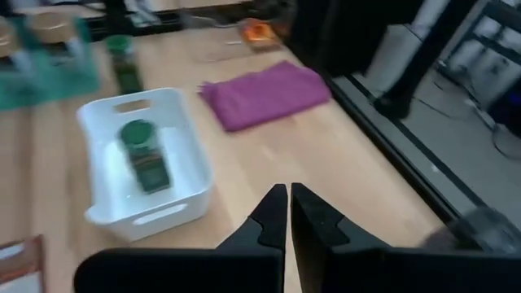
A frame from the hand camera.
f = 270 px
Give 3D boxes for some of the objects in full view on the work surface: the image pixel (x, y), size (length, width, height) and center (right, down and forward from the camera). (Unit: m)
- purple folded cloth: [284, 89], [0.232, 0.128, 0.024], [0.013, -0.104, 0.528] m

